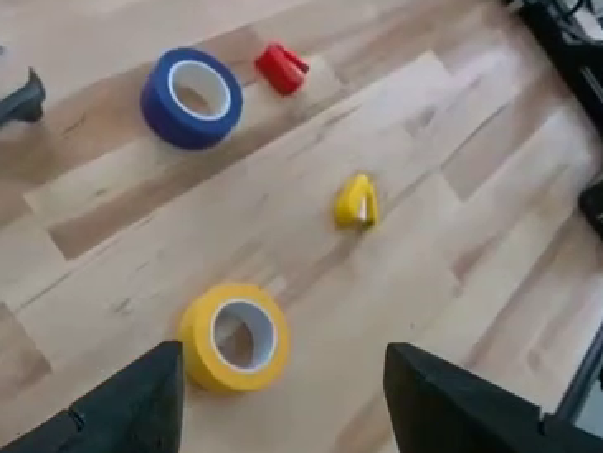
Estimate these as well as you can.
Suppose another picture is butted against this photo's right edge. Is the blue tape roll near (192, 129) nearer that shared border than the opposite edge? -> no
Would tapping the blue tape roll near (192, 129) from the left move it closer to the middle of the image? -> yes
